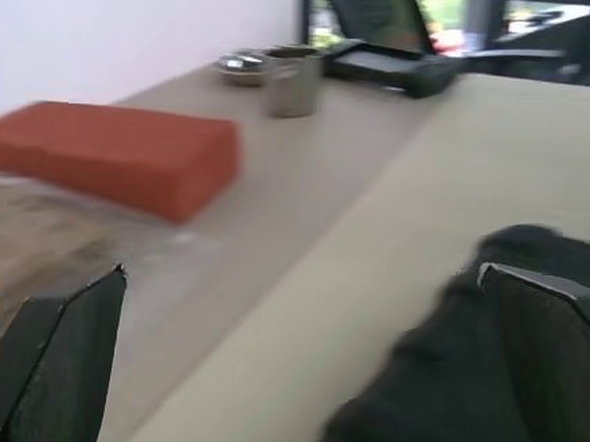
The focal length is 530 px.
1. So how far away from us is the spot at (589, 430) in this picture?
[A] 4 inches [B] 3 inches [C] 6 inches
[B] 3 inches
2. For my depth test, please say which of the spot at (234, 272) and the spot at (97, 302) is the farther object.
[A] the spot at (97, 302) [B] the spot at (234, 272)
[B] the spot at (234, 272)
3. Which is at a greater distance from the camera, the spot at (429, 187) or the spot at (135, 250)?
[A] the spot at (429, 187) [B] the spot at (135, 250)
[A] the spot at (429, 187)
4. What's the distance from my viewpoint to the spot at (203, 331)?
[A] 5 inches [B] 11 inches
[B] 11 inches
